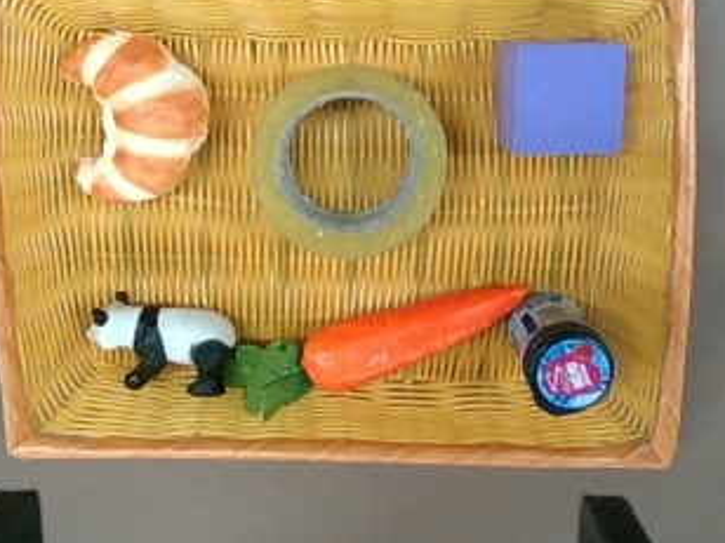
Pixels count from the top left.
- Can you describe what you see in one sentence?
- A rectangular woven basket on a grey surface holds a croissant, a roll of tape, a purple block, a toy panda, a carrot with a green leafy top and a small container with a dark lid.
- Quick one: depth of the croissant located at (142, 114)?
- 50.6 centimeters
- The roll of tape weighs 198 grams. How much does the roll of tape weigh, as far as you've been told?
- 198 grams
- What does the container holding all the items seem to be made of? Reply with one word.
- Wicker
